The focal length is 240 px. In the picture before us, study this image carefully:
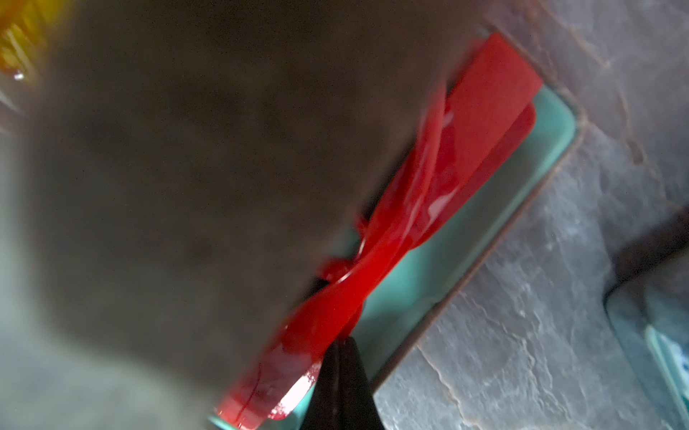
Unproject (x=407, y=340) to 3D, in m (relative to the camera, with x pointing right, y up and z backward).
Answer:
(0.028, -0.051, -0.102)

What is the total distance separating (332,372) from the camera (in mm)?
75

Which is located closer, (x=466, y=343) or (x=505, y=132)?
(x=505, y=132)

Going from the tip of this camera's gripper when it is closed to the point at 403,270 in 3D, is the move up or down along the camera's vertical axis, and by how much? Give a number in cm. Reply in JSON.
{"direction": "up", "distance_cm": 2.9}

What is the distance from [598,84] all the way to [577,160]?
1.01 inches

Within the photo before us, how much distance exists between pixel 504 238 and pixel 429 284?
0.111ft

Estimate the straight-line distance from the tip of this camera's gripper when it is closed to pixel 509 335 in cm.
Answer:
7.1

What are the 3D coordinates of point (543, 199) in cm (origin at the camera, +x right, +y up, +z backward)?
(7.8, 0.5, -9.3)

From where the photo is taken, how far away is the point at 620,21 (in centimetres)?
8.5

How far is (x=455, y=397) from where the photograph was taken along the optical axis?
0.11 meters

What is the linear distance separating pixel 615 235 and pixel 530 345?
0.05 m

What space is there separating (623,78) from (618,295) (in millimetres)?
77

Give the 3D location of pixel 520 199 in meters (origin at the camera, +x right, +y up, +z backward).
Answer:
(0.069, 0.005, -0.094)

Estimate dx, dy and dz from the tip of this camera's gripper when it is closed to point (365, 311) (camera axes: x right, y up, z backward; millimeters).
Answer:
(10, 12, -6)

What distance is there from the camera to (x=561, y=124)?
3.53 inches

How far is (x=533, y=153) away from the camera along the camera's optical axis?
9.1cm

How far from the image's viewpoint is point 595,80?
87 mm

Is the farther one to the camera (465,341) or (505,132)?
(465,341)

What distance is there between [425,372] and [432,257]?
0.160 ft

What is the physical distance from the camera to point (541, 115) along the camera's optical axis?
0.09 meters

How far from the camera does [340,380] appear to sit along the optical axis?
0.236ft

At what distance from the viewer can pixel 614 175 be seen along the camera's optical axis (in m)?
0.09

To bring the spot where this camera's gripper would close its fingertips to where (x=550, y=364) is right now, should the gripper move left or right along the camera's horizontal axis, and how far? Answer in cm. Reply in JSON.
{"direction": "right", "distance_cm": 8.9}

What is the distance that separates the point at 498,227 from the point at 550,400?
78mm

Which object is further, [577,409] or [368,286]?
[577,409]
